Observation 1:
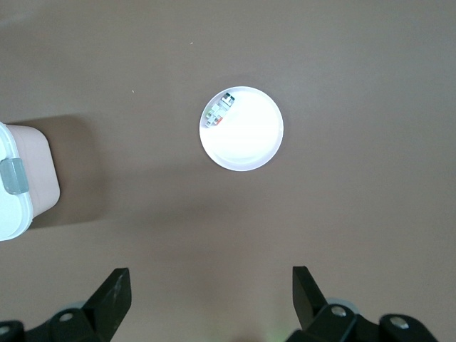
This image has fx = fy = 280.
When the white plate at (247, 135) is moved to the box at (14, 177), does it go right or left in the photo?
Left.
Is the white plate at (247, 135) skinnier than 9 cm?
No.
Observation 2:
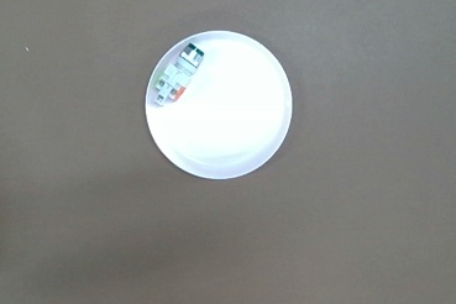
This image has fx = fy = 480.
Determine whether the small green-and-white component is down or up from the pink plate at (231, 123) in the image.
Up.
